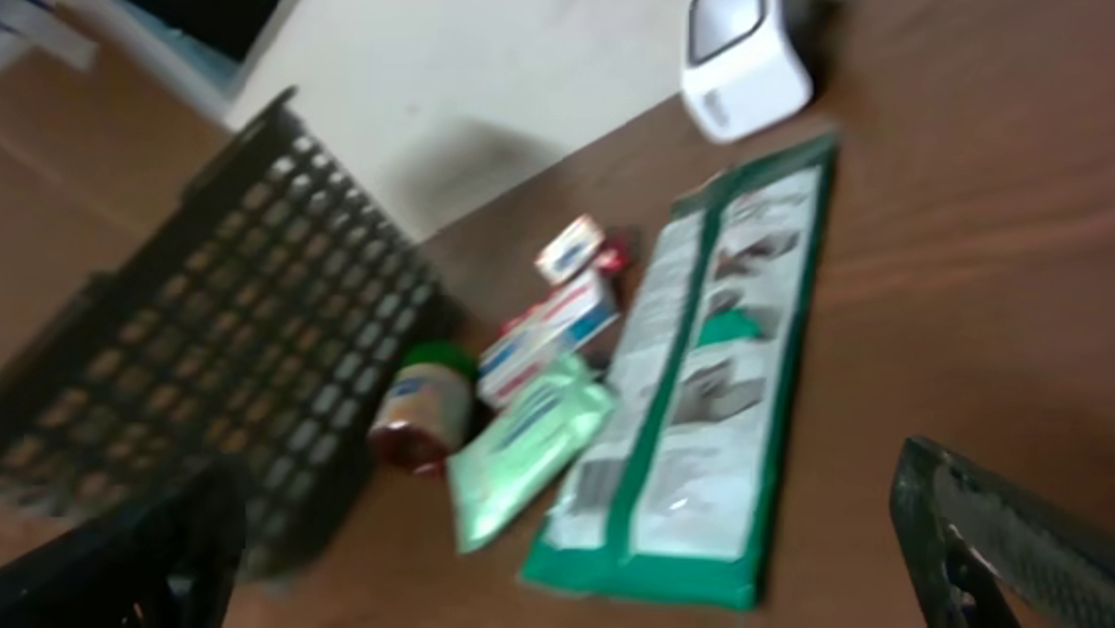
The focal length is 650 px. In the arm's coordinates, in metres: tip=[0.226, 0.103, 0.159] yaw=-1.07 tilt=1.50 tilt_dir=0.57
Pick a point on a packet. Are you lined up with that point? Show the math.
Packet: at (547, 426)
Where the gripper would land if lowered straight down: below the image
Offset right in the image ~ -0.146 m
Offset up in the image ~ 0.225 m
Image right, in the arm's axes = (cos(yaw), sin(yaw)) = (cos(-1.07), sin(-1.07)) = (0.480, -0.877)
Image up, in the arm's axes = (-sin(yaw), cos(yaw)) = (0.877, 0.480)
Move = offset right * image right + offset up * image up = -0.146 * (0.480, -0.877) + 0.225 * (0.877, 0.480) = (0.127, 0.236) m
New position = tip + move = (0.226, 0.103) + (0.127, 0.236) = (0.353, 0.339) m
Length of the move = sqrt(0.127**2 + 0.236**2) = 0.268 m
Lined up (within 0.02 m)? 0.268 >= 0.02, so no
